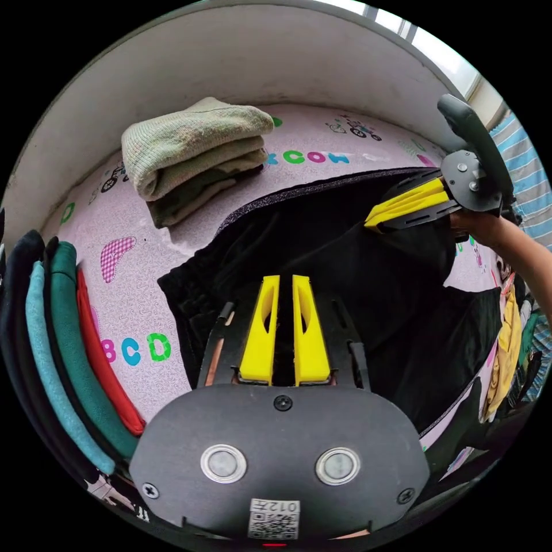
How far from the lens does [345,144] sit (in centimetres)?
35.1

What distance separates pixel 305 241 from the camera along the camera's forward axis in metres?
0.24

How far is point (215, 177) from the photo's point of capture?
23.1 centimetres

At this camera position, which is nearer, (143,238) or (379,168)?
(143,238)

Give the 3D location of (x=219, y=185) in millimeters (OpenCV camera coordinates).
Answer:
(-107, -171, 254)

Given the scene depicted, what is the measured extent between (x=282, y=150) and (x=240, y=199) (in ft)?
0.60

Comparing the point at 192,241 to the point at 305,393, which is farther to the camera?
the point at 192,241

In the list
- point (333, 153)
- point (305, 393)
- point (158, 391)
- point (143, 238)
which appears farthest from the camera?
point (333, 153)

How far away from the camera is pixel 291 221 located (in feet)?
0.76

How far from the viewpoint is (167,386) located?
0.19 metres

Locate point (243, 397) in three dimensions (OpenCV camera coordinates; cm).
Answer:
(-1.3, 4.2, 4.8)

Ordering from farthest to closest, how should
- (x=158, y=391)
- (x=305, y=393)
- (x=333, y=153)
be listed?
1. (x=333, y=153)
2. (x=158, y=391)
3. (x=305, y=393)

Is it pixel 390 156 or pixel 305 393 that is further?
pixel 390 156

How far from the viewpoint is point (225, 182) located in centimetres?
25.6

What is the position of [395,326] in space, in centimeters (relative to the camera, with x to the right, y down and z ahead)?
(19.3, 7.8, 22.0)

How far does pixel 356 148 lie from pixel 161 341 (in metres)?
0.66

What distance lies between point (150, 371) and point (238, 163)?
15.32 inches

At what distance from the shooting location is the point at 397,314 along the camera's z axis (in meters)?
0.22

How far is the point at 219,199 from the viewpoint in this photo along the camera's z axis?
0.27 metres

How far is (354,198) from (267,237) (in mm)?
208

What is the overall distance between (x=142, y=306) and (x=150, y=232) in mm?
142

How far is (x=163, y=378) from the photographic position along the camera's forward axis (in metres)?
0.20

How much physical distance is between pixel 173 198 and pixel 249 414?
0.958 feet
